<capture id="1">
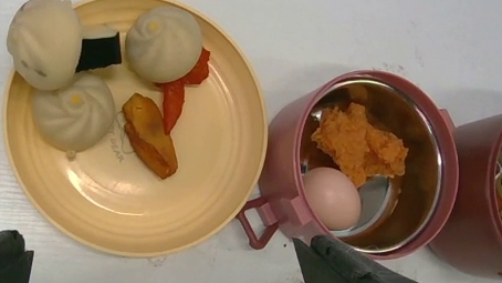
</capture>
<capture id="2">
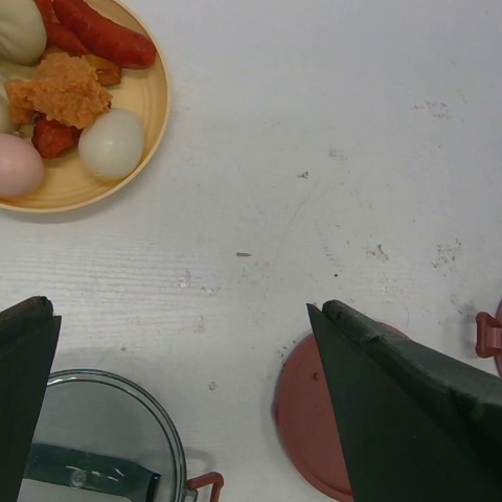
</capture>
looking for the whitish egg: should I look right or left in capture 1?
right
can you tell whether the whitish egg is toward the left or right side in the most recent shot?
left
